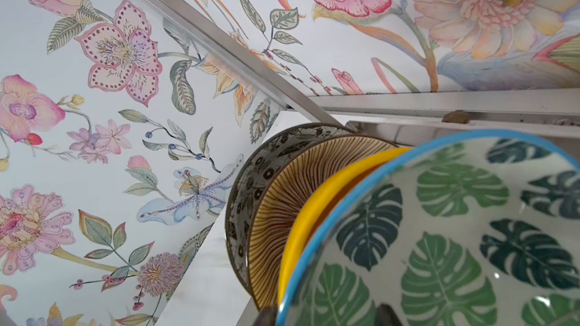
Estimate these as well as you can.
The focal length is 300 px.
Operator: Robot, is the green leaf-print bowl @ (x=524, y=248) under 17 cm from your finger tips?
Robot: yes
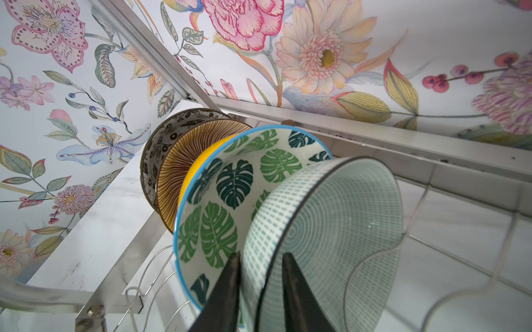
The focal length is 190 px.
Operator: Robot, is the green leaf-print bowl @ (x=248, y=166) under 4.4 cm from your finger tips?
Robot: no
